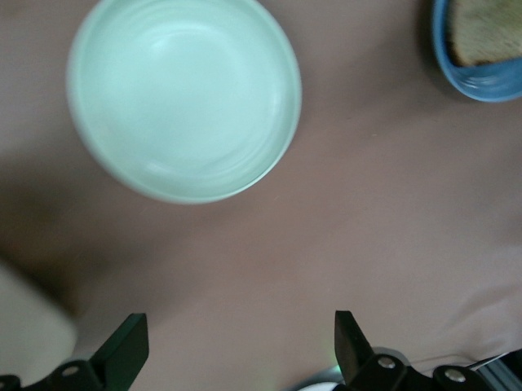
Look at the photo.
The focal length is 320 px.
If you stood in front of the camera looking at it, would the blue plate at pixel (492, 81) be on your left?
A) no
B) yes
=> B
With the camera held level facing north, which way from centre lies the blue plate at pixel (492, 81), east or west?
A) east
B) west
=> A
